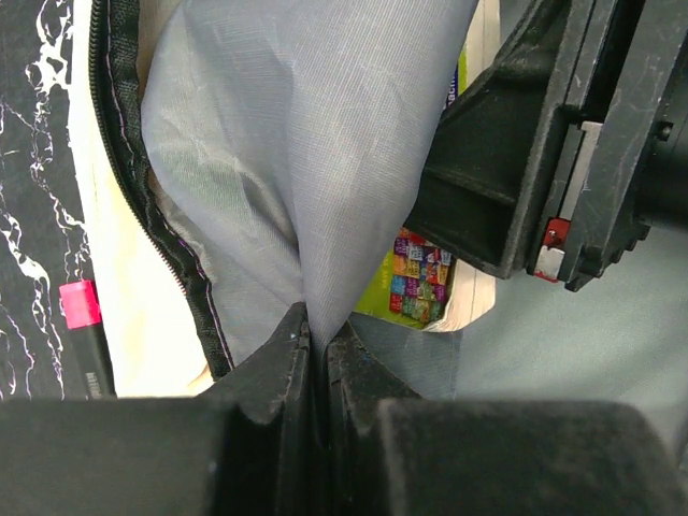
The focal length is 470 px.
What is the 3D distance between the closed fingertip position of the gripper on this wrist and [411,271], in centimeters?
6.0

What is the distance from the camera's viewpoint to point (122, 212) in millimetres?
236

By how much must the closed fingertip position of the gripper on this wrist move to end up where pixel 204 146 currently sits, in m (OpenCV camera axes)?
(-0.045, -0.061, 0.026)

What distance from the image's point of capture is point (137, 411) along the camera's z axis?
32 mm

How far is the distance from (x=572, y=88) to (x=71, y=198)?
0.348 metres

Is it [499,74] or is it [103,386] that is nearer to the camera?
[499,74]

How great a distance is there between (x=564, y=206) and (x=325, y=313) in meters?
0.076

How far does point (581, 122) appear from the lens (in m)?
0.130

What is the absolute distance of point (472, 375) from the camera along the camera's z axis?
0.239 meters

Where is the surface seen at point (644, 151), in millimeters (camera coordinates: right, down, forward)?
(74, -26, 117)

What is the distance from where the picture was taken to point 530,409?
34mm

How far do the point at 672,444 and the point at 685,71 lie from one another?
0.177 meters

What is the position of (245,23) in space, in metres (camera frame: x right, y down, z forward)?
(-0.034, -0.080, 0.157)

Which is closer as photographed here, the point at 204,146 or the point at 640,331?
the point at 204,146

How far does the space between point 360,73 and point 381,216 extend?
38 millimetres

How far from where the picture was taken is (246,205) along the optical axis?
17.0 centimetres

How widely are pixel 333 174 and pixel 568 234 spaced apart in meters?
0.067

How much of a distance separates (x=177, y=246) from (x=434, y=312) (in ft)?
0.376

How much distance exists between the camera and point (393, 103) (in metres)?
0.123

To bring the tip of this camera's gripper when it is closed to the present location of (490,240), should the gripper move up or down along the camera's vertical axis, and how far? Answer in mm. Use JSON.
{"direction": "up", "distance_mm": 25}

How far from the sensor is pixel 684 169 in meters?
0.119

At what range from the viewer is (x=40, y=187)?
352 mm

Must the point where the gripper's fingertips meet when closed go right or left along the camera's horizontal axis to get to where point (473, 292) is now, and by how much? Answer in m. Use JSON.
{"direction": "right", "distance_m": 0.061}

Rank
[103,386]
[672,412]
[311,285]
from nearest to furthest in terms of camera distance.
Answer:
[311,285], [672,412], [103,386]

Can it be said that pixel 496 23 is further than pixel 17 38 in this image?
No

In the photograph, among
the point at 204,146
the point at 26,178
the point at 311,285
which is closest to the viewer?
the point at 311,285

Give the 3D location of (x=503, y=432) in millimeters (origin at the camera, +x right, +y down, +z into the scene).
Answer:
(11, 12, 32)
